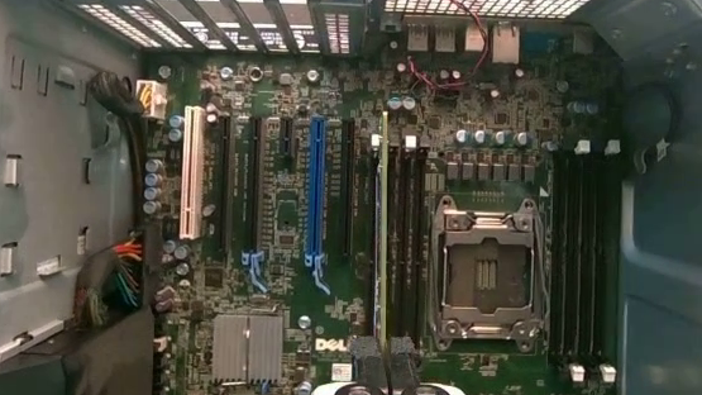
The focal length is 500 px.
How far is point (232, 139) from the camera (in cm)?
33.1
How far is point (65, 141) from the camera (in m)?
0.25
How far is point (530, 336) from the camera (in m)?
0.33
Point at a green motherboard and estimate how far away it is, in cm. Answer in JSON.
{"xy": [399, 147], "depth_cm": 32.9}
